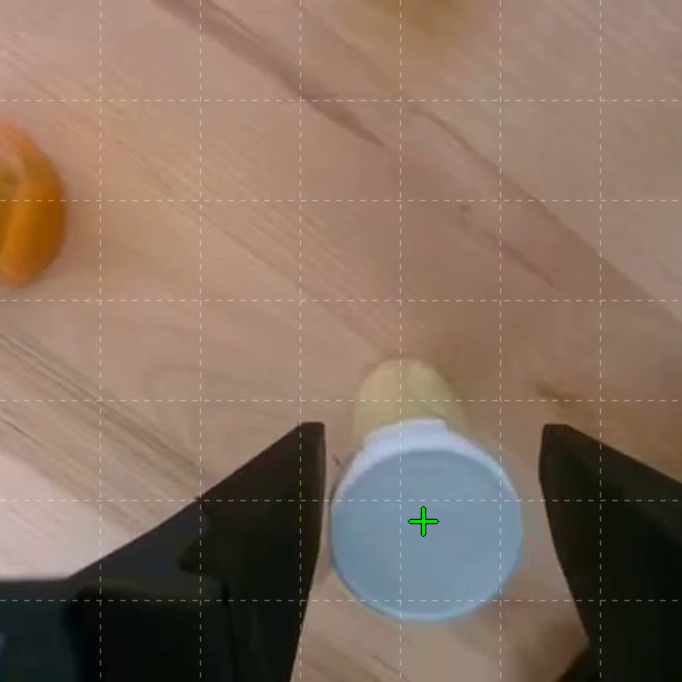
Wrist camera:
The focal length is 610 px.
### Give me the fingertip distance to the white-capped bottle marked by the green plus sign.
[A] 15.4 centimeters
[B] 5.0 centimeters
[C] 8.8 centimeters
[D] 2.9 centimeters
[D]

